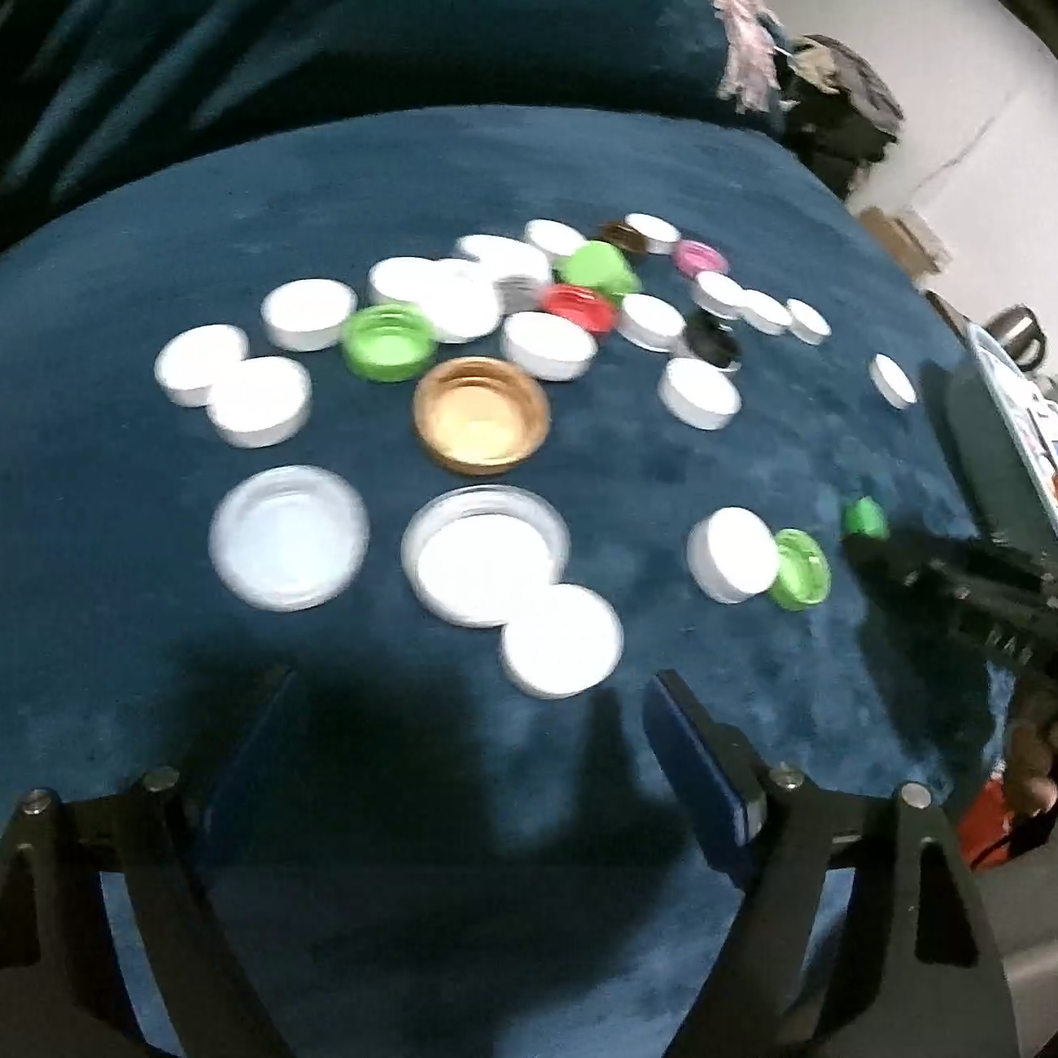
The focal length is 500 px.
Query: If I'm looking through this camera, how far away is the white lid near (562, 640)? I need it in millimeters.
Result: approximately 128 millimeters
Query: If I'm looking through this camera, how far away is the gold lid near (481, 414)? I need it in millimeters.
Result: approximately 157 millimeters
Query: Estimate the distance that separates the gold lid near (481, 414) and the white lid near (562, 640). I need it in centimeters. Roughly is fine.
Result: approximately 8 centimeters
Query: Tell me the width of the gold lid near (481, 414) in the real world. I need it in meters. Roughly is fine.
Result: approximately 0.04 meters
